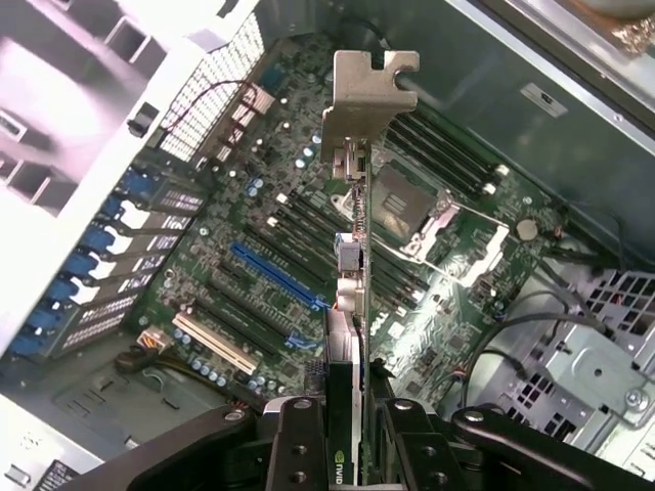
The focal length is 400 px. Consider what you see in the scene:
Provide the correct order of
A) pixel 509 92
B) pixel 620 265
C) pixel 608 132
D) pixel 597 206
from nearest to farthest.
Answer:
1. pixel 608 132
2. pixel 509 92
3. pixel 597 206
4. pixel 620 265

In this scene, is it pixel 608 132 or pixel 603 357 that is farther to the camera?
pixel 603 357

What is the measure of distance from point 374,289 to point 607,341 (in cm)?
18.4

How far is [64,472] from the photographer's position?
0.227m

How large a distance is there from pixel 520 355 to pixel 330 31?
1.155 feet

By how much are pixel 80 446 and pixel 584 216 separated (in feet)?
1.404

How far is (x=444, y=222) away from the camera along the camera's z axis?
359mm

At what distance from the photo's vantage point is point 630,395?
0.297 metres

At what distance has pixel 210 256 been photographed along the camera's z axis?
1.213 feet

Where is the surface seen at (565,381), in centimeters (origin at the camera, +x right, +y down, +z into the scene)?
(17.8, 9.8, 29.8)

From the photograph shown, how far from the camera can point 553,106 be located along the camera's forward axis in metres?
0.259

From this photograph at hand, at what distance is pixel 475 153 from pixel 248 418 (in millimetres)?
335

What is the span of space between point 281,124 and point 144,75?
140 millimetres

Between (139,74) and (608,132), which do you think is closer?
(608,132)

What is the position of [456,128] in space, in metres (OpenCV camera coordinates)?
(0.119, -0.112, 0.367)

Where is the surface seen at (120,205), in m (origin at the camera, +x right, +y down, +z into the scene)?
(-0.133, -0.029, 0.259)

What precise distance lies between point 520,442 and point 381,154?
306mm

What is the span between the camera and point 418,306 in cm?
37.3

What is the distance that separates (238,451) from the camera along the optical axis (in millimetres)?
94

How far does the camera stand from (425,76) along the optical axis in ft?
1.087

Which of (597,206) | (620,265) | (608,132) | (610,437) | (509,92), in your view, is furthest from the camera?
(620,265)

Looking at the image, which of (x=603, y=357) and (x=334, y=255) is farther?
(x=334, y=255)

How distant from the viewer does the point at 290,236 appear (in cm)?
36.8
